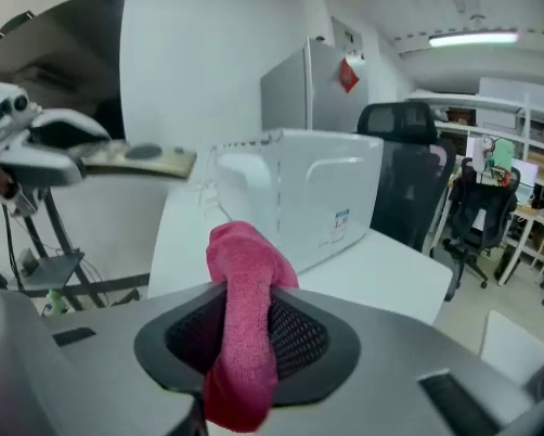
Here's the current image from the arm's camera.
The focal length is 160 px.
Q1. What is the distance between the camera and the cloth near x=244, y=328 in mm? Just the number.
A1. 83

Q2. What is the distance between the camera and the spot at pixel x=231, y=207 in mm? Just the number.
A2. 455

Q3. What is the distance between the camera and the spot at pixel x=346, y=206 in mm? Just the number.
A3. 315

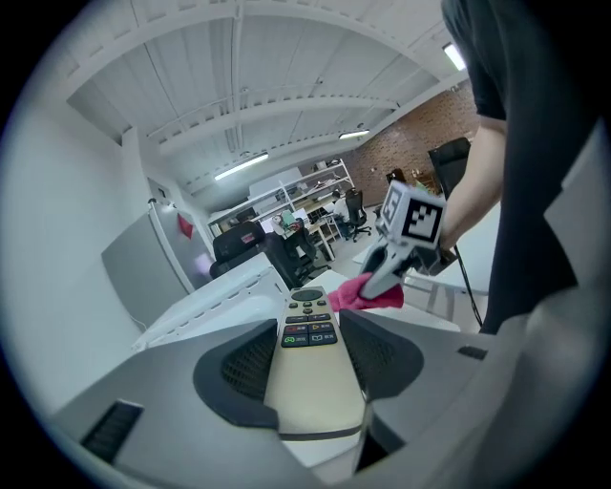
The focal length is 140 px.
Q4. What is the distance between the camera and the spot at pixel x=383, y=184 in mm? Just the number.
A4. 4571

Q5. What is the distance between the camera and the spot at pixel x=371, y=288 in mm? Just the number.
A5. 211

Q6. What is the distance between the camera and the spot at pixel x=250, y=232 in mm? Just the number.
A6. 916

